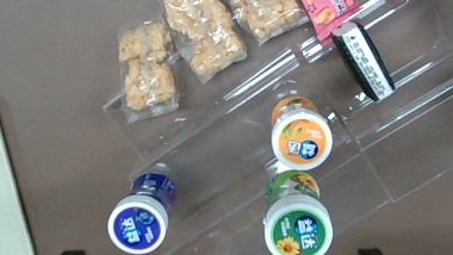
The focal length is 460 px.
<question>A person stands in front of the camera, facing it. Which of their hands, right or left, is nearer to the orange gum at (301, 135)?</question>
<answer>left</answer>
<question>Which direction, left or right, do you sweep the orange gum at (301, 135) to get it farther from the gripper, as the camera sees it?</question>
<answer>right</answer>
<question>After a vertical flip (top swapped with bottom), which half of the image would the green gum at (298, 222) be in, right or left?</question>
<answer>right</answer>
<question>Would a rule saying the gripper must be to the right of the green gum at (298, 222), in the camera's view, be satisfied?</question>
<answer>no</answer>
